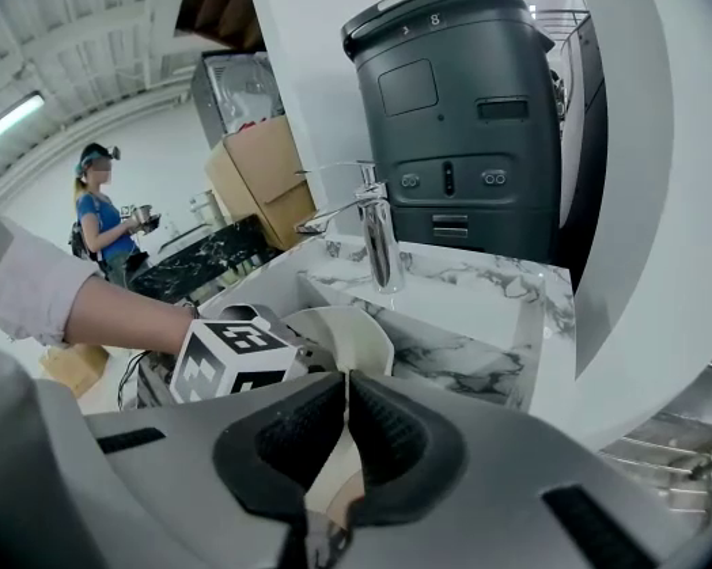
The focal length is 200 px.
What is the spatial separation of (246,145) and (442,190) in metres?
0.65

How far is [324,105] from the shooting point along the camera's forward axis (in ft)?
1.94

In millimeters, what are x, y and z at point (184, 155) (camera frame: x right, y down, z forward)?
(-1750, -1296, 1467)

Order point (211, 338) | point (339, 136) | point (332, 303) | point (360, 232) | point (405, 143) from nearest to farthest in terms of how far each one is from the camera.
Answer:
1. point (211, 338)
2. point (332, 303)
3. point (405, 143)
4. point (339, 136)
5. point (360, 232)

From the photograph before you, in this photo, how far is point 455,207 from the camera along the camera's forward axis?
52.2cm

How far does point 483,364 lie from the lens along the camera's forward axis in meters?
0.21

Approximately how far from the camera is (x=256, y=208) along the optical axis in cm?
70.1

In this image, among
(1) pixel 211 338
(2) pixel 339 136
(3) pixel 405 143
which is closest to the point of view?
(1) pixel 211 338

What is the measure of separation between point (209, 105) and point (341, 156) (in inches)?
51.83

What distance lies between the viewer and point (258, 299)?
37.8 centimetres

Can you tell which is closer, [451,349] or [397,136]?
[451,349]

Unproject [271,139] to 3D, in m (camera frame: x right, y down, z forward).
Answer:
(-0.303, -0.522, 0.602)

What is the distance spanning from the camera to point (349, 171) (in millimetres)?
774

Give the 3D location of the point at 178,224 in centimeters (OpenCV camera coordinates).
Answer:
(-129.2, -41.9, 116.6)

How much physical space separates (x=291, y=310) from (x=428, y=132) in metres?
0.56

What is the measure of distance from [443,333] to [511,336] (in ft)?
0.24

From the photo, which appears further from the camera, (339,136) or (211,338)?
(339,136)

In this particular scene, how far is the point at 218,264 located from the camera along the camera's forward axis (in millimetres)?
686

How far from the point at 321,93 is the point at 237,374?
88.3 cm

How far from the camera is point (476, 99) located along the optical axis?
0.33 m

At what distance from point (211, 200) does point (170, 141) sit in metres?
1.40

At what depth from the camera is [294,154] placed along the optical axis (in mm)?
683

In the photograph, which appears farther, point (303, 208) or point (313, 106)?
point (303, 208)
